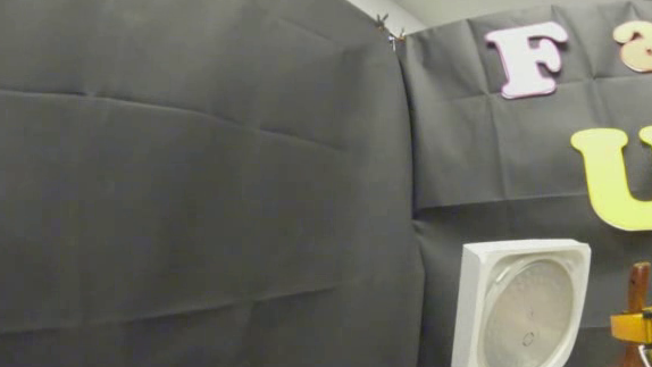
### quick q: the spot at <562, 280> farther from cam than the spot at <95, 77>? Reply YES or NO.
NO

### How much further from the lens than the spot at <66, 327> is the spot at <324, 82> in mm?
596

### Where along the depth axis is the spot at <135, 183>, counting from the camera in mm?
584

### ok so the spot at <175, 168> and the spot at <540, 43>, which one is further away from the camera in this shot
spot at <540, 43>

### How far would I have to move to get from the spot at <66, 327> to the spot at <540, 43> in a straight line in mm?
1545

